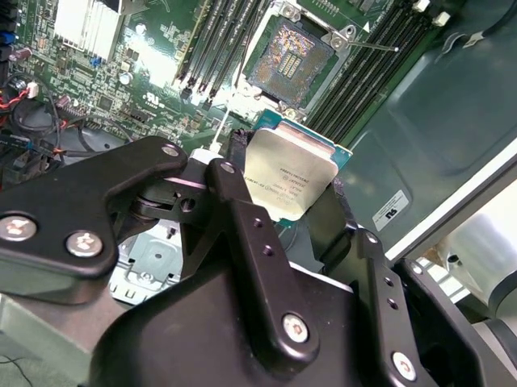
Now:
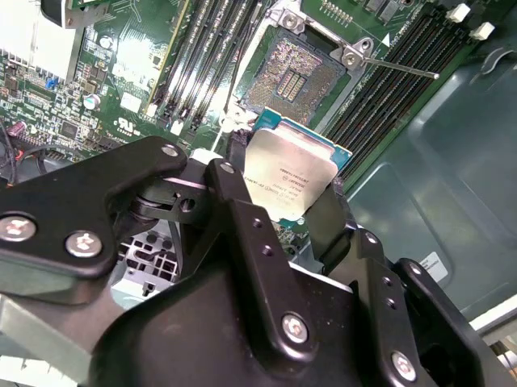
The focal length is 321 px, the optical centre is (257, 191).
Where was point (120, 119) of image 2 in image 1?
[148, 94]
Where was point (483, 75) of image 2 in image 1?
[444, 54]
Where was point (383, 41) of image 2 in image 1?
[364, 28]
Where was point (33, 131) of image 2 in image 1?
[75, 104]
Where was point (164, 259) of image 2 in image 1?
hidden
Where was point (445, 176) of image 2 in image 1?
[411, 134]
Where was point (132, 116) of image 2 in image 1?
[158, 91]
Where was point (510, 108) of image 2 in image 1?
[459, 77]
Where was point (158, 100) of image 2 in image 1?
[181, 76]
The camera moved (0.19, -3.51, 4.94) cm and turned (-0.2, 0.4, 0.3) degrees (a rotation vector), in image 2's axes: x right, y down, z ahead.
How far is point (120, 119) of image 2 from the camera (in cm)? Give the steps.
Match in image 1: (148, 94)
Lens distortion: small
Corrected for the turn = (148, 94) rotated by (0.2, -0.4, -0.3) degrees = (145, 93)
Disparity in y = 93 - 119 = -26 px
Pixels from centre = 93 - 191 = -98 px
Depth = (focal length * move down - pixels from centre * move ahead) / disparity = (321 * (-3.51) - (-98) * 4.94) / (-26) = (-1126.71 - (-484.12)) / (-26) = -642.59 / (-26) = 24.7 cm
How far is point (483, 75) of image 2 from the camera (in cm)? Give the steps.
Match in image 1: (444, 54)
Lens distortion: small
Corrected for the turn = (444, 54) rotated by (0.2, -0.4, -0.3) degrees = (441, 52)
Disparity in x = 441 - 483 = -42 px
Pixels from centre = 441 - 257 = 184 px
Depth = (focal length * move right - pixels from centre * move ahead) / disparity = (321 * 0.19 - 184 * 4.94) / (-42) = (60.99 - 908.96) / (-42) = -847.97 / (-42) = 20.2 cm
